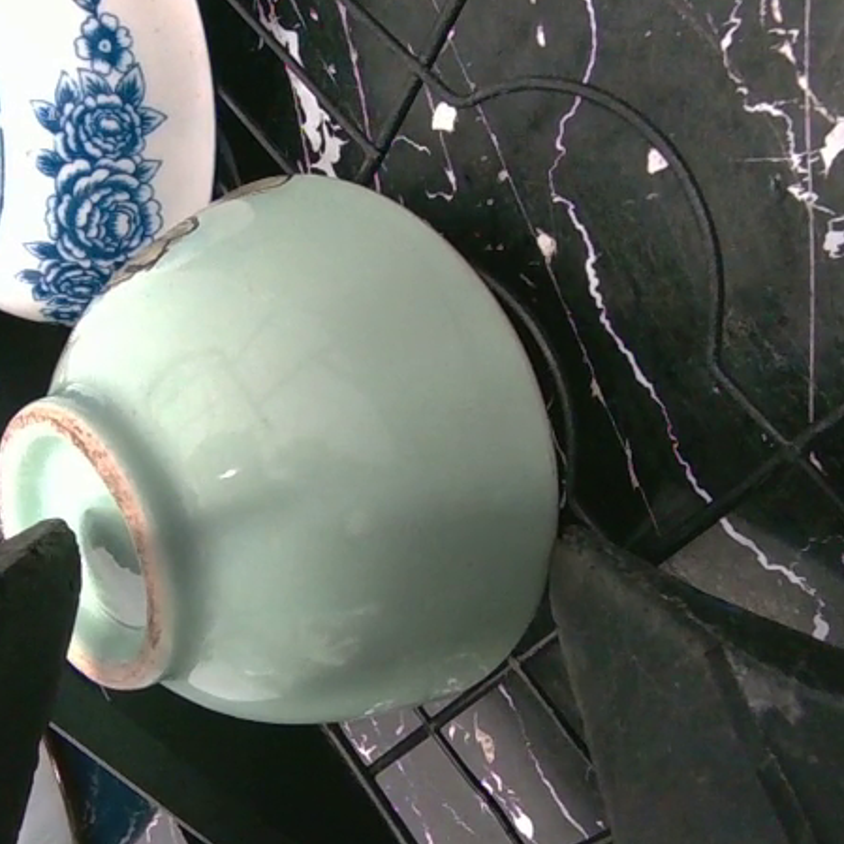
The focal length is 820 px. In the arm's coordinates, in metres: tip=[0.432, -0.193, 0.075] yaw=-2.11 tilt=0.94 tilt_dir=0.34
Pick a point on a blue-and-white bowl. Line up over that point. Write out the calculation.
Blue-and-white bowl: pixel (21, 94)
Spot straight below the gripper: (312, 538)
Offset right in the picture ≈ -0.075 m
Offset up in the picture ≈ 0.079 m
Picture right, in the arm's axes = (cos(yaw), sin(yaw)) = (cos(-2.11), sin(-2.11)) = (-0.513, -0.858)
Picture up, in the arm's axes = (-sin(yaw), cos(yaw)) = (0.858, -0.513)
Move = offset right * picture right + offset up * picture up = -0.075 * (-0.513, -0.858) + 0.079 * (0.858, -0.513) = (0.106, 0.024) m
Goal = tip + move = (0.432, -0.193) + (0.106, 0.024) = (0.538, -0.169) m
Length of the move = sqrt(0.106^2 + 0.024^2) = 0.109 m
Lined up before moving (within 0.02 m)? 0.109 >= 0.02, so no
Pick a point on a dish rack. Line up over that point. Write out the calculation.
Dish rack: pixel (271, 790)
Spot straight below the gripper: (312, 538)
Offset right in the picture ≈ -0.022 m
Offset up in the picture ≈ -0.077 m
Picture right, in the arm's axes = (cos(yaw), sin(yaw)) = (cos(-2.11), sin(-2.11)) = (-0.513, -0.858)
Picture up, in the arm's axes = (-sin(yaw), cos(yaw)) = (0.858, -0.513)
Move = offset right * picture right + offset up * picture up = -0.022 * (-0.513, -0.858) + (-0.077) * (0.858, -0.513) = (-0.055, 0.058) m
Goal = tip + move = (0.432, -0.193) + (-0.055, 0.058) = (0.377, -0.135) m
Length of the move = sqrt((-0.055)^2 + 0.058^2) = 0.080 m
Lined up before moving (within 0.02 m)? 0.080 >= 0.02, so no
